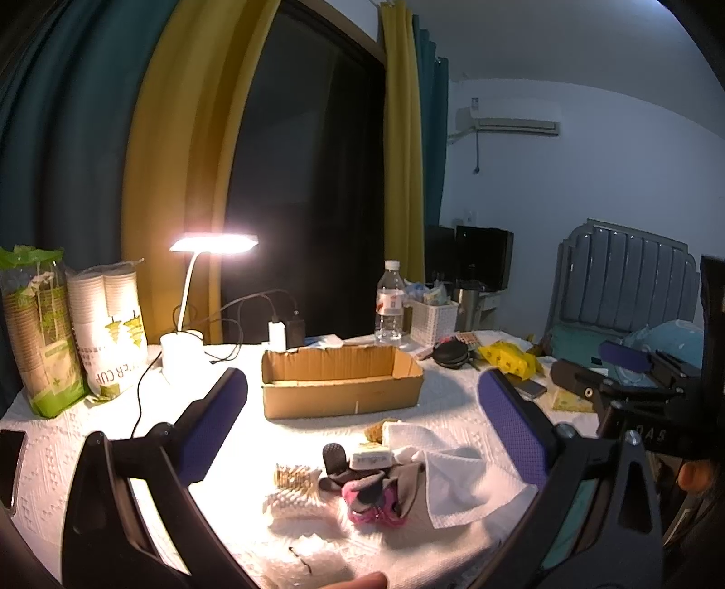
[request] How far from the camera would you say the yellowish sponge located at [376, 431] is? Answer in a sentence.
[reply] The yellowish sponge located at [376, 431] lies at roughly 34.1 centimeters from the camera.
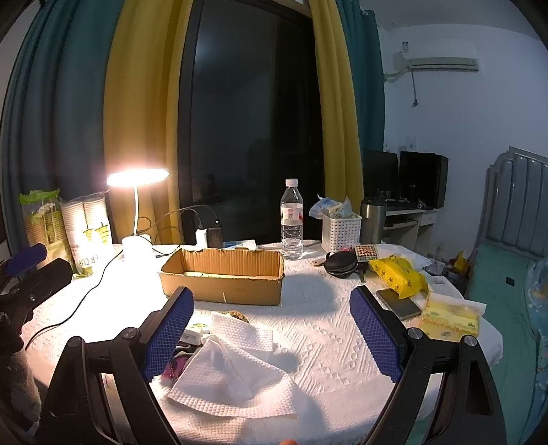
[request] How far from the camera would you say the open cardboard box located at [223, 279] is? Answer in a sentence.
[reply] The open cardboard box located at [223, 279] lies at roughly 39.0 centimeters from the camera.
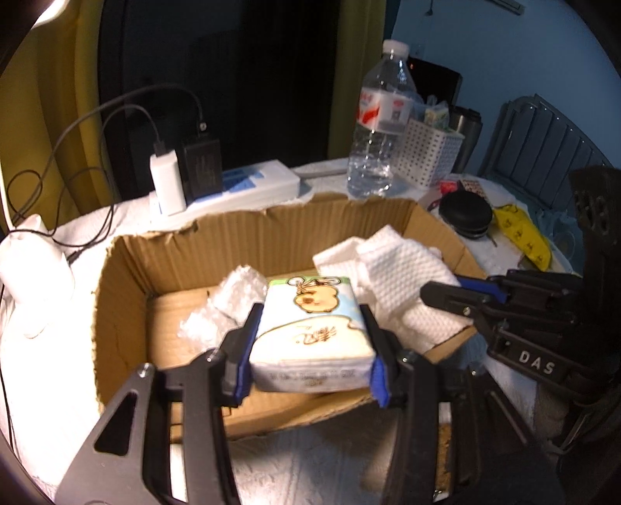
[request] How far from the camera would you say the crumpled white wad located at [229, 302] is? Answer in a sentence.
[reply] The crumpled white wad located at [229, 302] lies at roughly 14.1 centimeters from the camera.
